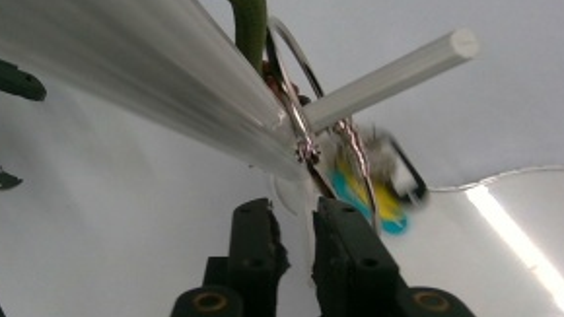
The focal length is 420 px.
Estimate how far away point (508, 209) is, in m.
0.22
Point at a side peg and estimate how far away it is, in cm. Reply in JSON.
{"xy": [391, 74], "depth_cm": 9.7}
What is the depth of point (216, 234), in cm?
27.8
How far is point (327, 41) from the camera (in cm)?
25.8
